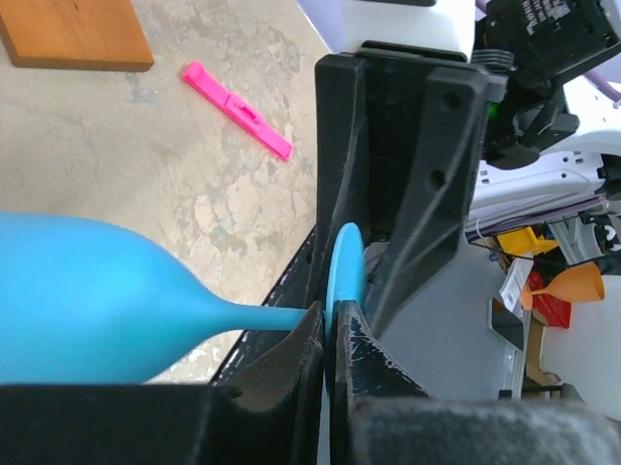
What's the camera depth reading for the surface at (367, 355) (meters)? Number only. 0.096
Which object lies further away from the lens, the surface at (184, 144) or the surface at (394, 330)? surface at (394, 330)
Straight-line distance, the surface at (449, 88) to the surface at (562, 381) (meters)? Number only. 2.766
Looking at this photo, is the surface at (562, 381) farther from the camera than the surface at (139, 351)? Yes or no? yes
